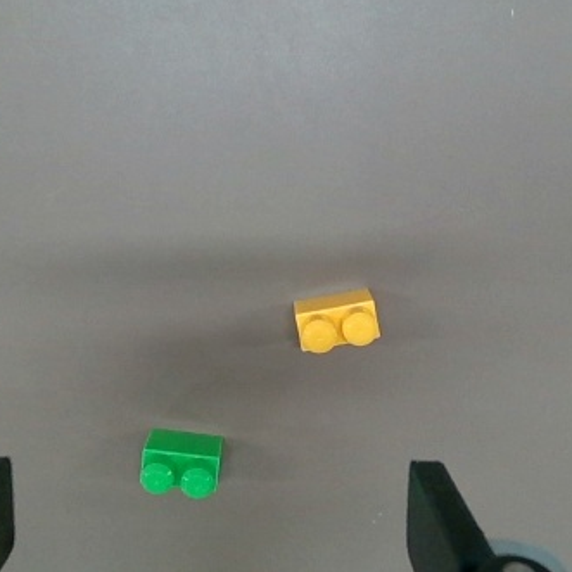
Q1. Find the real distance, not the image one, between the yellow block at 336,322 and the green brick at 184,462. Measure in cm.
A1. About 16.9 cm.

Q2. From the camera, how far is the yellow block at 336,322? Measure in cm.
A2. About 50.9 cm.

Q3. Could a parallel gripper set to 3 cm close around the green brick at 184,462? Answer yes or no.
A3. No.

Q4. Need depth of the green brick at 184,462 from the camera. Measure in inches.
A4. About 21.2 in.

